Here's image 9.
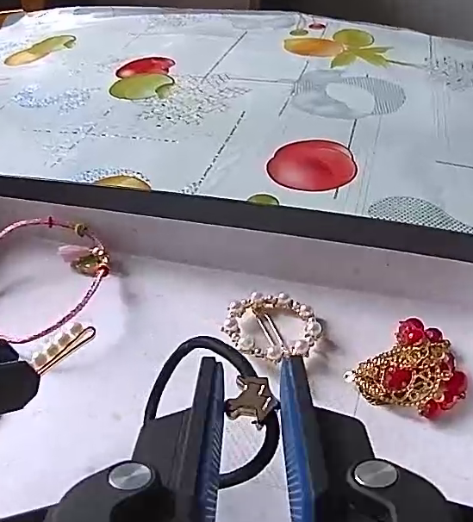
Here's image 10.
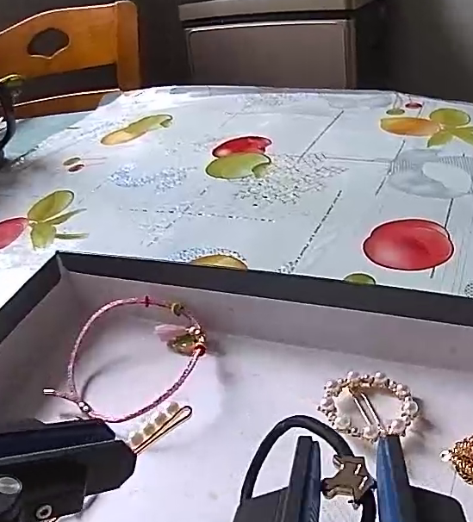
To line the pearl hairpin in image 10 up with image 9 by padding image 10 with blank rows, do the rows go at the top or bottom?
bottom

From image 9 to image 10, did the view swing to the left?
yes

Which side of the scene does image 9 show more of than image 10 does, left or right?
right

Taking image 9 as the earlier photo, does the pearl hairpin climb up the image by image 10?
no

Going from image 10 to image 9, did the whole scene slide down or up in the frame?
up

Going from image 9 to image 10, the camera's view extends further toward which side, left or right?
left

